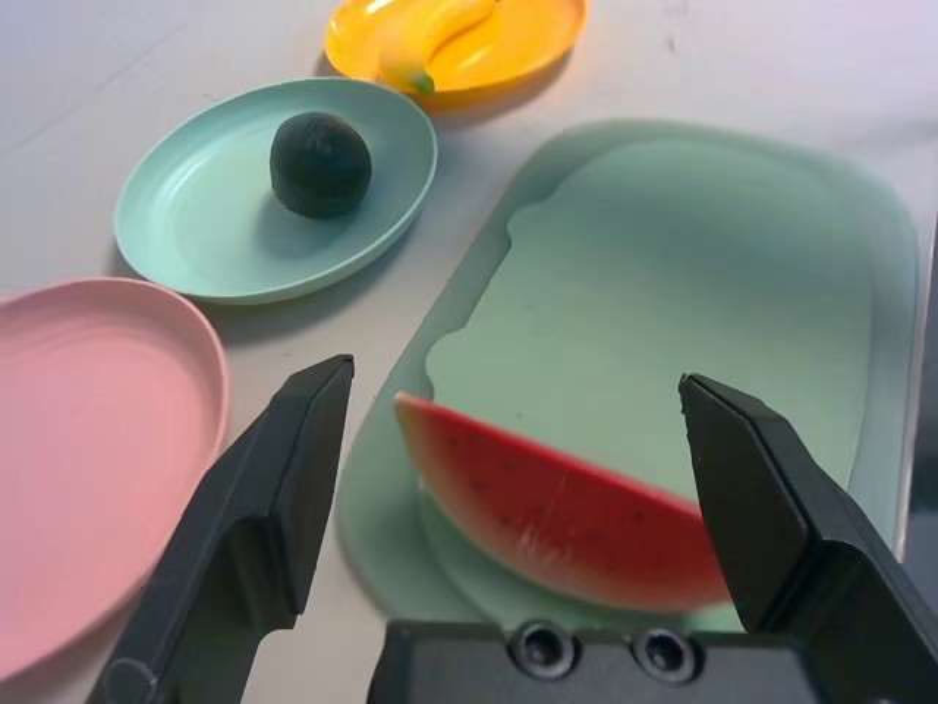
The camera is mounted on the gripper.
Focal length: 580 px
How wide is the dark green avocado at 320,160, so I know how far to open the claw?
around 0.054 m
